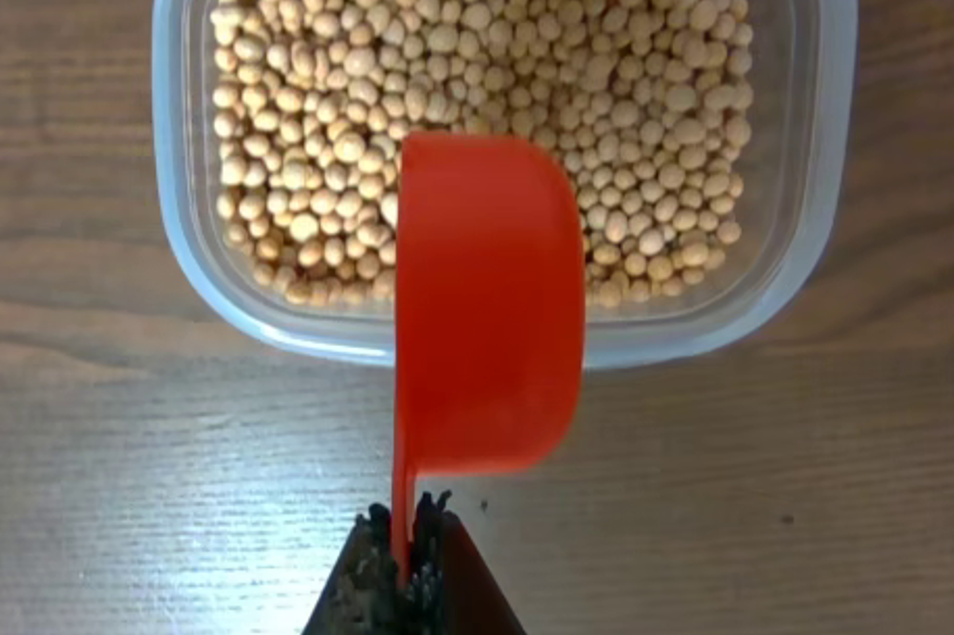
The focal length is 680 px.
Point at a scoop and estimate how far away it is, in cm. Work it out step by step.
Location: (488, 311)
Edges: (397, 356), (580, 360)
Size in pixels = sqrt((580 - 397)^2 + (360 - 356)^2) = 183 px
Actual size: about 2.5 cm
Distance = focal length * actual size / size in pixels = 680 * 2.5 / 183 = 9.3 cm
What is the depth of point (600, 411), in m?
0.241
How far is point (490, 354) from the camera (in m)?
0.091
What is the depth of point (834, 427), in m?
0.241
